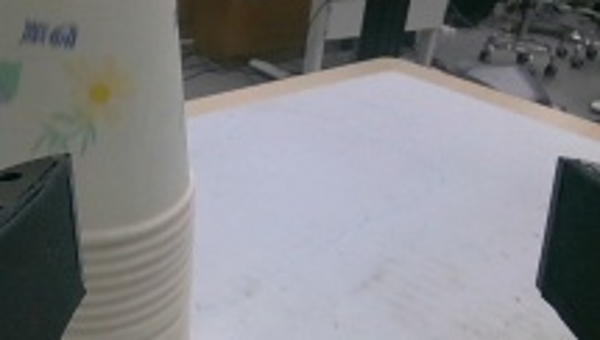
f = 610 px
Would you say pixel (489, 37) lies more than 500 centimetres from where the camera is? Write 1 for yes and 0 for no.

0

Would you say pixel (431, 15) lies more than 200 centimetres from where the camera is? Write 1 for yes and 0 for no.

1

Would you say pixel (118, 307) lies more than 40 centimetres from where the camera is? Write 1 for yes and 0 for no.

0

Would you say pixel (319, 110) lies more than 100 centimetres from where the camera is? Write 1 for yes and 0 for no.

0

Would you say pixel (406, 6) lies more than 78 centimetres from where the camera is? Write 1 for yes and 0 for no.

1

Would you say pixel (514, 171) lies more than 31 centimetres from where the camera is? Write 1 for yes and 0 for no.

1

